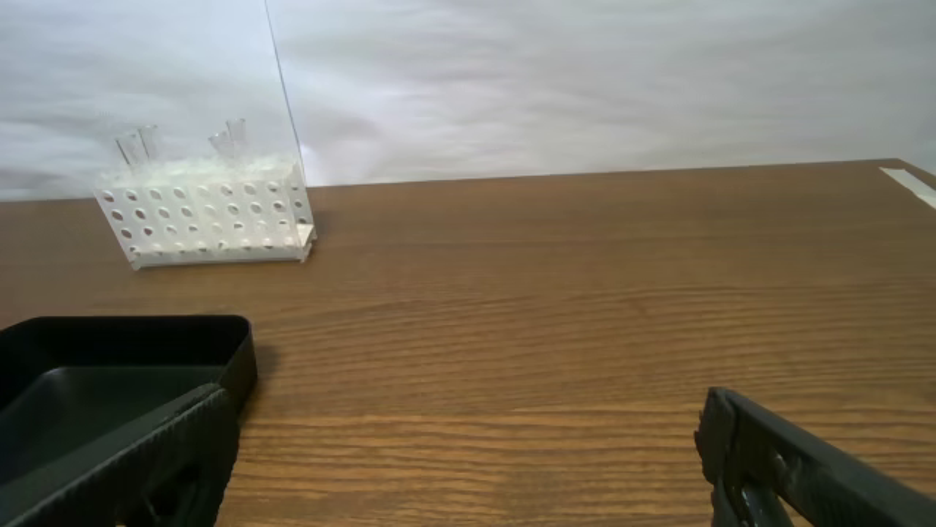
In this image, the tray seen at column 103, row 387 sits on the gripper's left.
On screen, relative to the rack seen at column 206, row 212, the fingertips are lower.
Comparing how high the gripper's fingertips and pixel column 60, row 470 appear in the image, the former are higher.
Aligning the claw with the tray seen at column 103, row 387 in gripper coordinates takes 26.3 centimeters to the left and 16.2 centimeters down.
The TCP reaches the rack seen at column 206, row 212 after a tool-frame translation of 24.9 centimeters to the left, 9.2 centimeters down and 34.0 centimeters forward.
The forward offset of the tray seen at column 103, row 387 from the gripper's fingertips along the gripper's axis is 18.1 centimeters.
